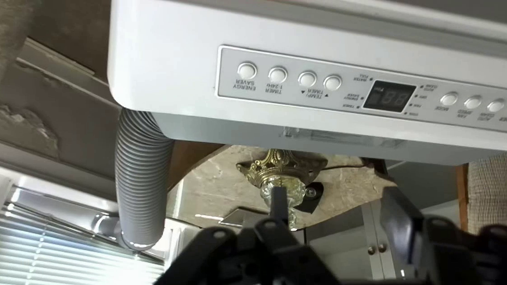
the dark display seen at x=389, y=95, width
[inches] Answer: 1.1 in
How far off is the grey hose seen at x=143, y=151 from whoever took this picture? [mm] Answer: 758 mm
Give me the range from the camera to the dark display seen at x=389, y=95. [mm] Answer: 299 mm
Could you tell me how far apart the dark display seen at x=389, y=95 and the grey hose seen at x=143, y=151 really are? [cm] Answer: 61.5 cm
